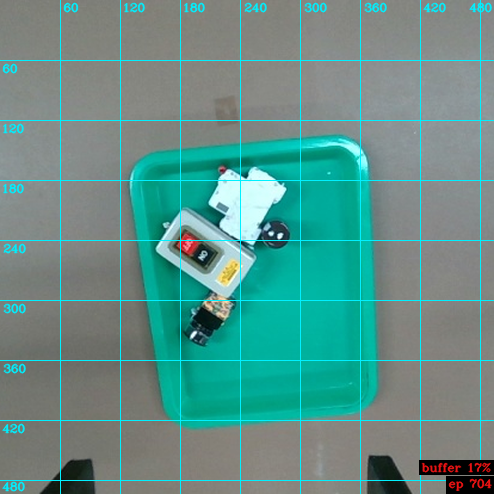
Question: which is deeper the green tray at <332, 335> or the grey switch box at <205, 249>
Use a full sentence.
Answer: Given the green tray at <332, 335> and the grey switch box at <205, 249>, the farther one from the lens is the green tray.

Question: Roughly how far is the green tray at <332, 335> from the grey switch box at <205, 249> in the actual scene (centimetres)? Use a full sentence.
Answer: The straight-line distance between the green tray at <332, 335> and the grey switch box at <205, 249> is 19.5 cm.

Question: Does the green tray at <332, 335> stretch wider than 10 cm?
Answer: Yes.

